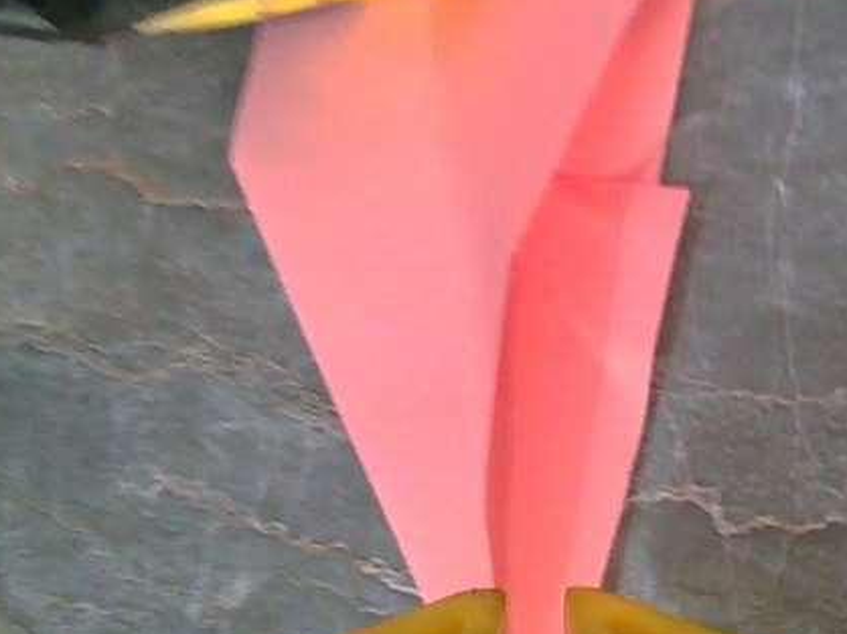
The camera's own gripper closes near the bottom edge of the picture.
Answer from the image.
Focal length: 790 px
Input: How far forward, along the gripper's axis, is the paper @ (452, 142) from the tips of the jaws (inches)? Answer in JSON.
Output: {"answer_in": 3.1}
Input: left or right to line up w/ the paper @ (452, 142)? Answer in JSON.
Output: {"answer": "left"}
